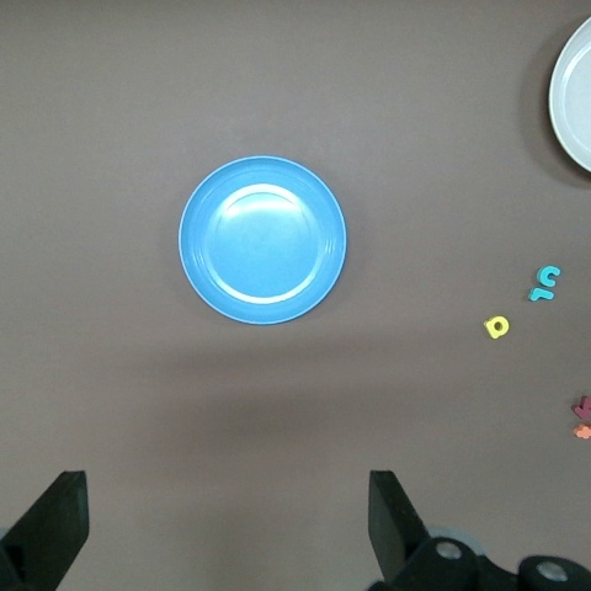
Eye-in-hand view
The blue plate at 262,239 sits 17 in from the gripper's fingertips.
